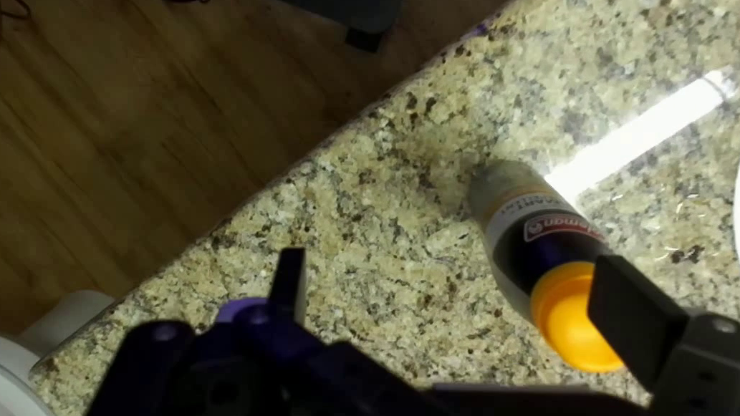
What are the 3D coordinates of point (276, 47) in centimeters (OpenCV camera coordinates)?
(-21.6, -36.9, 120.3)

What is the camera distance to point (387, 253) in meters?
0.389

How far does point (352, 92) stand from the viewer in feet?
3.997

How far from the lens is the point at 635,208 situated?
36.2 centimetres

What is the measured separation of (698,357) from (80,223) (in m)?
1.514

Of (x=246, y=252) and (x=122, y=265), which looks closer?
(x=246, y=252)

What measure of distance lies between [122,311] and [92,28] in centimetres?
105.3

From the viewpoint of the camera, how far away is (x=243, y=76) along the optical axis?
1.227m

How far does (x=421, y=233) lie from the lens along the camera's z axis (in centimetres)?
38.2

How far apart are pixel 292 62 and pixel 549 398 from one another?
1193 mm

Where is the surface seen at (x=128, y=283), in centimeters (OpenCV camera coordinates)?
(-65.2, 20.5, 140.1)

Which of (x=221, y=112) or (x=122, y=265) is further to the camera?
(x=122, y=265)

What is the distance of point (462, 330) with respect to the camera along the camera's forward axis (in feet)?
1.303

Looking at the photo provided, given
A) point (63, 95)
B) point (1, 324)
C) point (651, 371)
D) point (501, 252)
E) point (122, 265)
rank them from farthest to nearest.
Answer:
point (1, 324) → point (122, 265) → point (63, 95) → point (501, 252) → point (651, 371)

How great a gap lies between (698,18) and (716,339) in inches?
11.47

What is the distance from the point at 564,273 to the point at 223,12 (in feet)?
3.840

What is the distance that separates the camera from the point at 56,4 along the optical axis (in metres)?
1.221

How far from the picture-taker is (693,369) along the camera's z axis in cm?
9.5

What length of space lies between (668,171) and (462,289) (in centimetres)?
15.8

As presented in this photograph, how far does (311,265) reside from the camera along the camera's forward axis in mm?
397

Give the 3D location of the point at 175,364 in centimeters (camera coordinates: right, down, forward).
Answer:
(-3.6, 2.9, 9.7)

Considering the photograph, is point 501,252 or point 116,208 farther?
point 116,208

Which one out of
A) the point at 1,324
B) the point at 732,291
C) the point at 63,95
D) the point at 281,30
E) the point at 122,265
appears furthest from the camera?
the point at 1,324
